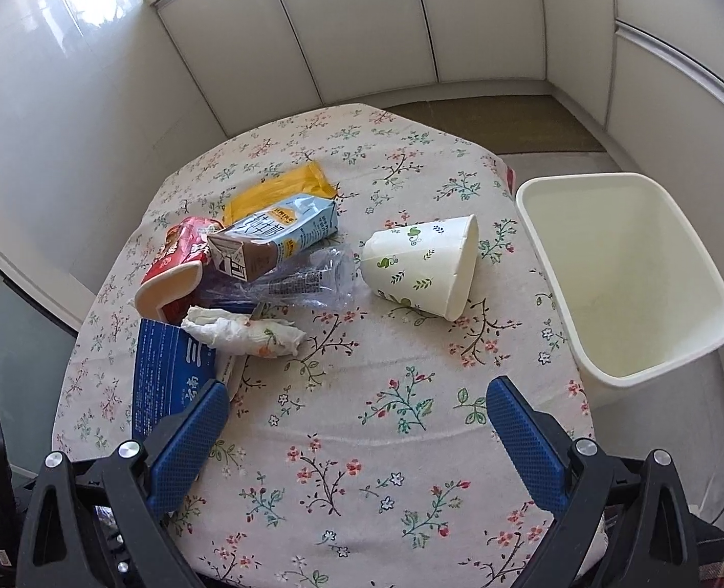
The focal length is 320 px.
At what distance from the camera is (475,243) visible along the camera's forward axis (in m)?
0.229

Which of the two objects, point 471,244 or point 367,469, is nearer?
point 367,469

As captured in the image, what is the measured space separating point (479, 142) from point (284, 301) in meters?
0.772

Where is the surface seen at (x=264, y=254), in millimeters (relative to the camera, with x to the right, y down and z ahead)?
(-73, -30, 229)

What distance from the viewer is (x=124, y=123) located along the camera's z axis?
0.554m

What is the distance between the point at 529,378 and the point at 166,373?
260mm

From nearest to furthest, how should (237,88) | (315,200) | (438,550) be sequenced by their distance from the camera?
(438,550)
(315,200)
(237,88)

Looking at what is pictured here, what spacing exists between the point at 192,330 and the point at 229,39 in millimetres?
1021

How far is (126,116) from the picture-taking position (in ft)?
1.820

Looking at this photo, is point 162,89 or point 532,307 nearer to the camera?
point 532,307

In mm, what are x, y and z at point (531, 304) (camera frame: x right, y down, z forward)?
(127, 8, 212)

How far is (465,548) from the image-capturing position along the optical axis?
0.139 m

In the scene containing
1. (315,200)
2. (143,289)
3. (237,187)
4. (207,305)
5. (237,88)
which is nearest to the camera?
(143,289)

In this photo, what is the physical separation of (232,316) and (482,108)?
101.4 cm

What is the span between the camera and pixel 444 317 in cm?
21.1

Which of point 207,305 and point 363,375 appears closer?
point 363,375

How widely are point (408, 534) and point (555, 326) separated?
0.573 feet

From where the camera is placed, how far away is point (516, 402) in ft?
0.289

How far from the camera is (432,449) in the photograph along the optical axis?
18.2cm

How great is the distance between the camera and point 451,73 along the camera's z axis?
82.2 cm

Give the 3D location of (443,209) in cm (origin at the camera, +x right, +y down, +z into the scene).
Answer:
(7.9, -8.2, 29.1)

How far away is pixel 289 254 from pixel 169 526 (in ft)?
0.888

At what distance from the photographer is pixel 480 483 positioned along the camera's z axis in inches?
6.32
